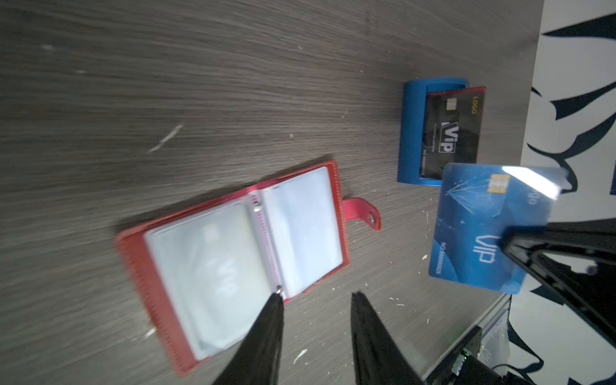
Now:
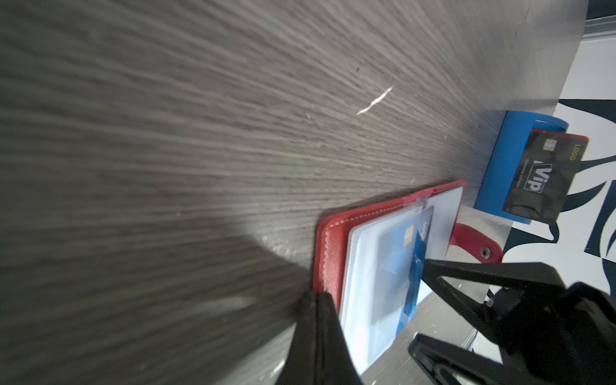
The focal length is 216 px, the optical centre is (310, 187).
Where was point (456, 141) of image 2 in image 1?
[312, 133]
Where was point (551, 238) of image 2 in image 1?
[570, 187]
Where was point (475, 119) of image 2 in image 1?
[339, 107]
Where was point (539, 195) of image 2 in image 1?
[453, 155]
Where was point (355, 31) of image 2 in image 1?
[107, 105]
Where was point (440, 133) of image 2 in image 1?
[275, 135]
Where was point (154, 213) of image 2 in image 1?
out of view
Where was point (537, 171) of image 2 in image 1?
[446, 132]
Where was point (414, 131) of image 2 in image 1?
[229, 144]
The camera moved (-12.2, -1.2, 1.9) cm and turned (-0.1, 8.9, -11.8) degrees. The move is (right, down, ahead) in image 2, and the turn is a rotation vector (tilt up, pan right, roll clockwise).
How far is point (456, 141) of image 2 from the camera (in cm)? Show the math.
In image 1: (312, 133)
Lens distortion: small
With the camera's turn undone = (312, 133) rotated by (0.1, -8.9, 11.8) degrees = (290, 130)
Parallax in x = 290 - 456 = -166 px
Pixels from centre = 290 - 310 = -20 px
Depth = (focal length × move right - pixels from centre × move ahead) / parallax = (216 × (-12.2) - (-20) × 1.9) / (-166) = (-2635.2 - (-38)) / (-166) = -2597.2 / (-166) = 15.6 cm
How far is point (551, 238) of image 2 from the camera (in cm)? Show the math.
In image 1: (570, 187)
Lens distortion: small
With the camera's turn undone = (570, 187) rotated by (0.1, -8.9, 11.8) degrees = (496, 229)
Parallax in x = 496 - 551 = -55 px
Pixels from centre = 496 - 310 = 186 px
Depth = (focal length × move right - pixels from centre × move ahead) / parallax = (216 × (-12.2) - 186 × 1.9) / (-55) = (-2635.2 - 353.4) / (-55) = -2988.6 / (-55) = 54.3 cm
